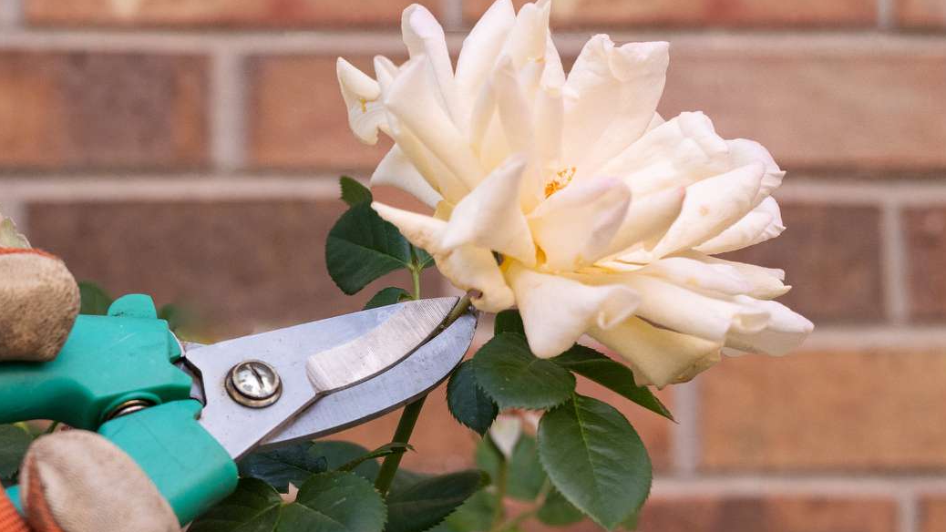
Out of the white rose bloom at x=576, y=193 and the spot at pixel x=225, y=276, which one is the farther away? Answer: the spot at pixel x=225, y=276
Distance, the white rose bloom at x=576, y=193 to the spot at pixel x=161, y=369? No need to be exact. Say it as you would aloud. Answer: one hundred ten millimetres
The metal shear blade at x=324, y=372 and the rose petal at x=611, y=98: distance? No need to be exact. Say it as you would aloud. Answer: ninety-eight millimetres
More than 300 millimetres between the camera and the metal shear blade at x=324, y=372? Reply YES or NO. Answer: YES
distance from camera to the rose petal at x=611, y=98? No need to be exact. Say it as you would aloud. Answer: four hundred forty-seven millimetres
